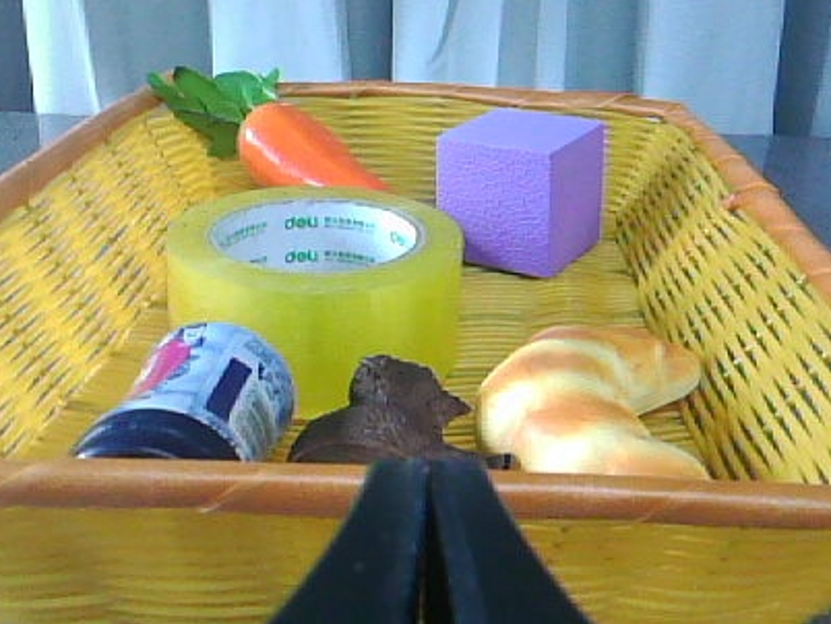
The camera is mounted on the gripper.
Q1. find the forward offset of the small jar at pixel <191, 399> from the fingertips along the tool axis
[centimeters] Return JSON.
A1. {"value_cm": 14.4}

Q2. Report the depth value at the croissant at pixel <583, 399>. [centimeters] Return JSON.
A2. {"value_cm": 30.1}

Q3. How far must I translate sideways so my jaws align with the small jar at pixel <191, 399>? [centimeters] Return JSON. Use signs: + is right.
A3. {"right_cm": -6.6}

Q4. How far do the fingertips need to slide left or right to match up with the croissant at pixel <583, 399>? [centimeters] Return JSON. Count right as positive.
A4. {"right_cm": 4.3}

